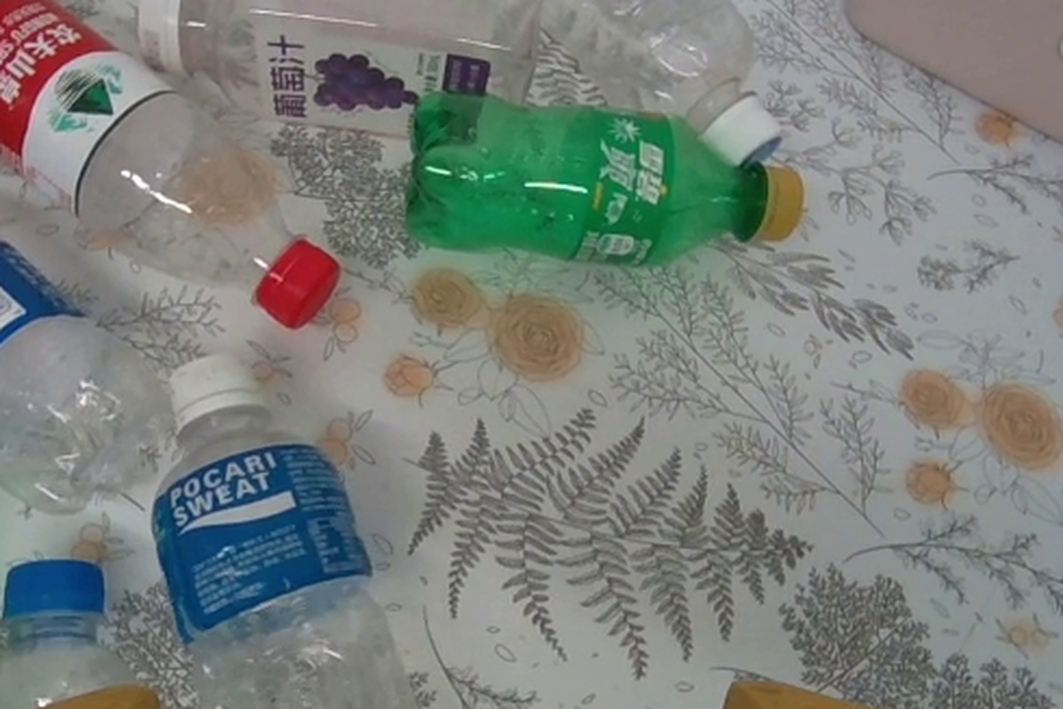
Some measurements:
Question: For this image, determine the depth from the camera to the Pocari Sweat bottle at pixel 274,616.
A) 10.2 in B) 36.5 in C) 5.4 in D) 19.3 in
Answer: A

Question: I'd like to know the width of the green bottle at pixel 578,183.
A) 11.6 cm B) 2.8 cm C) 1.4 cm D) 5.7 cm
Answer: D

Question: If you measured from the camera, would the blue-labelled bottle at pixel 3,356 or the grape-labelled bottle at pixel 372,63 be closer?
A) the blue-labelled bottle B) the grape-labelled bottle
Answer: A

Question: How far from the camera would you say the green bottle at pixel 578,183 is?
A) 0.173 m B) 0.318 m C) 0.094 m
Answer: B

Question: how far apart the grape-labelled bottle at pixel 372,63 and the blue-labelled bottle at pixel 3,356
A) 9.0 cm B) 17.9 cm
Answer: B

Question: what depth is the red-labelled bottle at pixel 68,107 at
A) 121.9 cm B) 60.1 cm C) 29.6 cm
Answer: C

